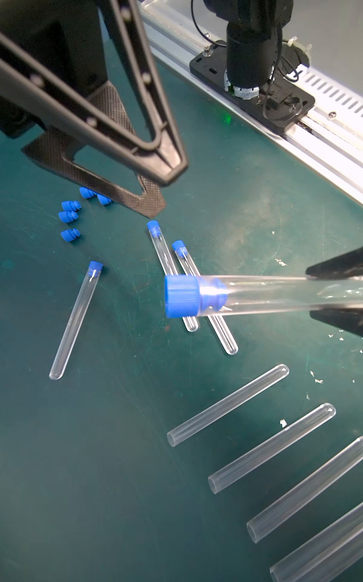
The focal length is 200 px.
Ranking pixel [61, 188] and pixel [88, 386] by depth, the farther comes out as pixel [61, 188].
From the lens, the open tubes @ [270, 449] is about 0.22 m away.
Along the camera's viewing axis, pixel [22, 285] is 0.29 m out.
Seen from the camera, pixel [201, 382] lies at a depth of 0.24 m.
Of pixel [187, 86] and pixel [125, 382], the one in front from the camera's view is pixel [125, 382].
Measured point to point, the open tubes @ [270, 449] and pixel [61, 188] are 0.44 m apart.
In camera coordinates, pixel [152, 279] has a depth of 0.27 m.
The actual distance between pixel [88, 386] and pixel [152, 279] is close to 0.15 m.
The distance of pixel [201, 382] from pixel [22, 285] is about 0.27 m.
